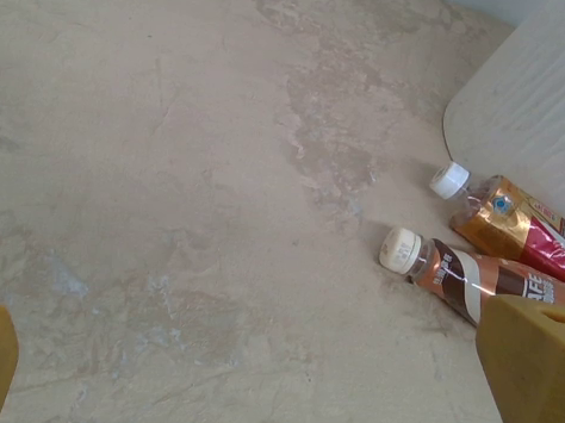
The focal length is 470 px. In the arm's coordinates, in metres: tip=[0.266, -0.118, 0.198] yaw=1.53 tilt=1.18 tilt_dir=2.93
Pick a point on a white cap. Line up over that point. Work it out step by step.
White cap: at (448, 181)
Going straight down, the gripper lands: below the picture
Error right in the picture ≈ 0.243 m
Error up in the picture ≈ 0.196 m
Picture right, in the arm's axes = (cos(yaw), sin(yaw)) = (cos(1.53), sin(1.53)) = (0.041, 0.999)
Picture up, in the arm's axes = (-sin(yaw), cos(yaw)) = (-0.999, 0.041)
Move = error right × picture right + error up × picture up = 0.243 × (0.041, 0.999) + 0.196 × (-0.999, 0.041) = (-0.186, 0.251) m
New position = tip + move = (0.266, -0.118) + (-0.186, 0.251) = (0.080, 0.133) m
Distance to move = √((-0.186)² + 0.251²) = 0.312 m
Lined up already (within 0.02 m)? 0.312 ≥ 0.02, so no
